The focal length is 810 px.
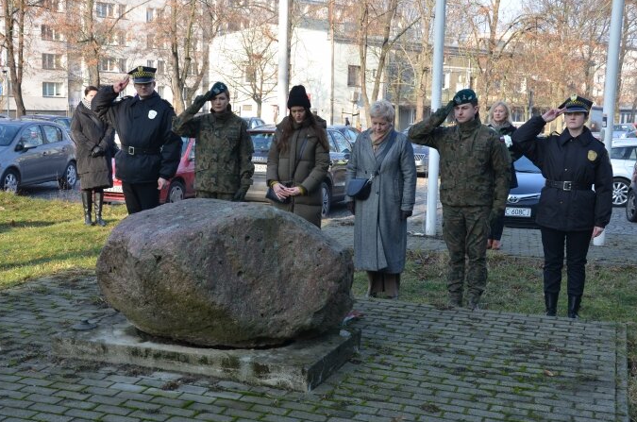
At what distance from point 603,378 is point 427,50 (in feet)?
118

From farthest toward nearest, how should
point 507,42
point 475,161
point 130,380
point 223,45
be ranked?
point 223,45 > point 507,42 > point 475,161 > point 130,380

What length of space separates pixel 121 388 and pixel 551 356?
301cm

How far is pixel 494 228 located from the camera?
1095cm

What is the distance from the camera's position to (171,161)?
784cm

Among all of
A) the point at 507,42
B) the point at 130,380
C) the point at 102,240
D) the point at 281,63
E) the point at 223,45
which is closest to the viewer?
the point at 130,380

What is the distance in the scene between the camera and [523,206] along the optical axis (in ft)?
43.7

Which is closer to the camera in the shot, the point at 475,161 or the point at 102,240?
the point at 475,161

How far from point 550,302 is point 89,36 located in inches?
1143

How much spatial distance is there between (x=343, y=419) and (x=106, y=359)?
1763mm

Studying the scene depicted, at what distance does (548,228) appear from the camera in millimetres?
6993

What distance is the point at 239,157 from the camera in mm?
7563

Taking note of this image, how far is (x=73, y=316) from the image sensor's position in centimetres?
660

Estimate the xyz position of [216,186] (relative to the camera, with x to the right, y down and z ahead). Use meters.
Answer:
(-0.94, -0.23, 7.47)

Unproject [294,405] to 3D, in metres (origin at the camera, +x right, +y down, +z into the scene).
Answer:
(-0.14, 1.11, 4.64)

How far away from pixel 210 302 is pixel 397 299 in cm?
299

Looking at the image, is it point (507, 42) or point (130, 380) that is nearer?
point (130, 380)

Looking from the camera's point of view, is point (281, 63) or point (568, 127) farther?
point (281, 63)

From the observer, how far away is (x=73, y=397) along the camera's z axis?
4.67m

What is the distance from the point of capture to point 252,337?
203 inches

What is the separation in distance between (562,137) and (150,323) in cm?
387

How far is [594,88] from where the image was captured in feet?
149

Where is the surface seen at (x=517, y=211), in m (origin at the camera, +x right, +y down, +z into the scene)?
(3.28, 0.02, 13.36)
